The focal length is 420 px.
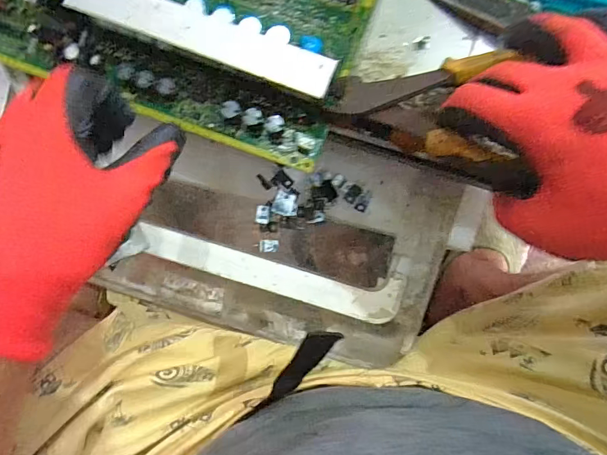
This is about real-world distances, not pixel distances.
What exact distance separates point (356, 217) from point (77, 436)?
0.860 feet

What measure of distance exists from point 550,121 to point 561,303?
17.6 centimetres

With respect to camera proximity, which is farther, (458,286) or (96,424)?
(458,286)

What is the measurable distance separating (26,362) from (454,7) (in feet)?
1.186

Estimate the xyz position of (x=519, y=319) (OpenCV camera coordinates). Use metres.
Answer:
(0.169, 0.073, 0.343)

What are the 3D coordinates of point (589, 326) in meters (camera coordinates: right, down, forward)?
(0.200, 0.069, 0.310)

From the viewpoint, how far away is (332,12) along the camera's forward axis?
1.009 feet

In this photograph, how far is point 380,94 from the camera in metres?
0.289

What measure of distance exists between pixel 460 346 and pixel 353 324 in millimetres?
88

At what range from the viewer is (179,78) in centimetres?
29.9

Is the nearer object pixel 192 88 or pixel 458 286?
pixel 192 88

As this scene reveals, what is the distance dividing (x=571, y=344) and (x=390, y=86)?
0.709 ft

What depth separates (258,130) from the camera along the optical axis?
0.975ft

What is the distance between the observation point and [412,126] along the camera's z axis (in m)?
0.282

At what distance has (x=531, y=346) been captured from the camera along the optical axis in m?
0.316

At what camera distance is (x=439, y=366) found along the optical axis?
1.159 feet

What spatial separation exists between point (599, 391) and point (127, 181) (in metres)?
0.314

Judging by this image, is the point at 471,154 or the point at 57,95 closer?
the point at 57,95

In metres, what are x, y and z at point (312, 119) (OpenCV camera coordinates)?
(0.005, -0.078, 0.301)

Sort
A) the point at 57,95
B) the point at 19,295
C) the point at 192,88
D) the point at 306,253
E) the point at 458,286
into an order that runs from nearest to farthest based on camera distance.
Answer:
the point at 19,295, the point at 57,95, the point at 192,88, the point at 458,286, the point at 306,253

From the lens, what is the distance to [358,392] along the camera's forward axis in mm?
262

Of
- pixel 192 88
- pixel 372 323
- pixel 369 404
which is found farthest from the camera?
pixel 372 323

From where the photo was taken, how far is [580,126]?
202 mm
